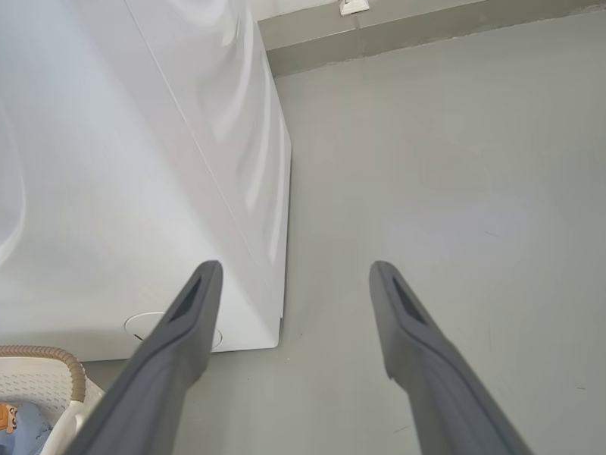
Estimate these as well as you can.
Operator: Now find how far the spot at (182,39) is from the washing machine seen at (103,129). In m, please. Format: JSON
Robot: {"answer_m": 0.107}
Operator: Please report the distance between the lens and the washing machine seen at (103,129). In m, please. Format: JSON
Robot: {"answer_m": 0.202}
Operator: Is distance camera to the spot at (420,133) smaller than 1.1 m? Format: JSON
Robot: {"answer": true}
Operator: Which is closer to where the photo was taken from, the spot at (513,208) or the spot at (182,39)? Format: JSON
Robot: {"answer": "spot at (182,39)"}
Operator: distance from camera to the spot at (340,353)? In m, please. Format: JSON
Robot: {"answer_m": 0.420}
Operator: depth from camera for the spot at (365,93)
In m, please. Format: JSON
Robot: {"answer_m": 0.776}
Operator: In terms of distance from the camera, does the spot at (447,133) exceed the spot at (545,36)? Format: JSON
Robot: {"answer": false}
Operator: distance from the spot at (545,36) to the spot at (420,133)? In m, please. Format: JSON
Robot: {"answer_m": 0.400}
